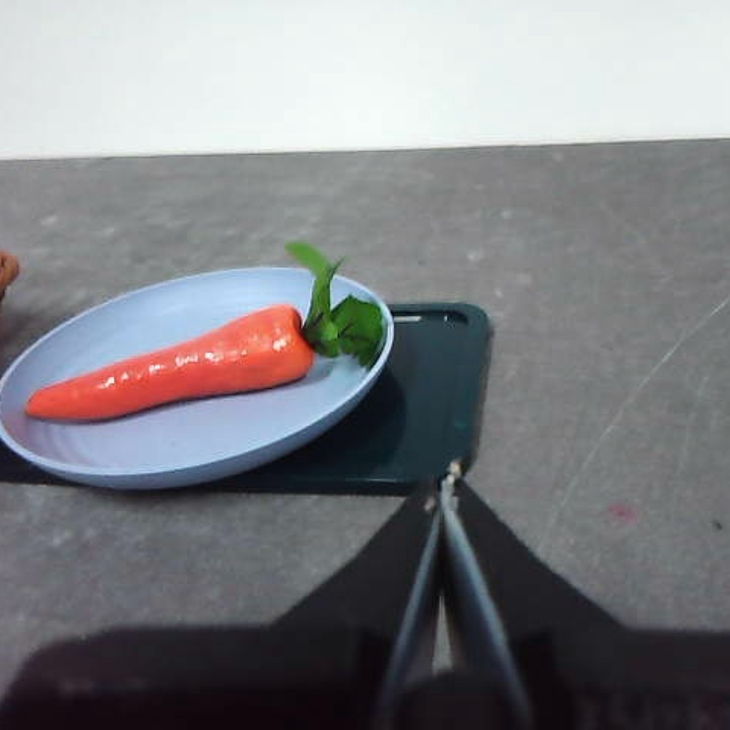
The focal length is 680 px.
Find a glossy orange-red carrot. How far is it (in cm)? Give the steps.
Location: (259, 350)
Opposite edges: (54, 419), (303, 336)
Size in pixels = √((303 − 54)² + (419 − 336)²) = 262 px
True size ≈ 12.5 cm
Depth = focal length × true size ÷ size in pixels = 680 × 12.5 ÷ 262 = 32.4 cm
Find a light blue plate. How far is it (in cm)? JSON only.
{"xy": [178, 444], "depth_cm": 32.6}
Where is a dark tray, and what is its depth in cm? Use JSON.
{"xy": [415, 425], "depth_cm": 33.3}
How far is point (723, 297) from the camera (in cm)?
42.2
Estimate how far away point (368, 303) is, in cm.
35.4
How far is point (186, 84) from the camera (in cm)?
73.2
